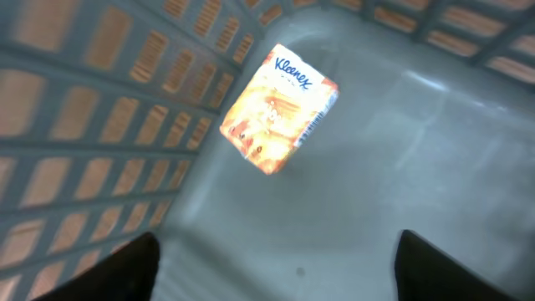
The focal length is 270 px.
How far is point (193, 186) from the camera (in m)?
0.228
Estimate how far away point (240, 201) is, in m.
0.221
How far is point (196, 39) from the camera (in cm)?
15.1
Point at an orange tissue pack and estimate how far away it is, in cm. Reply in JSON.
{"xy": [285, 101], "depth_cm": 18.0}
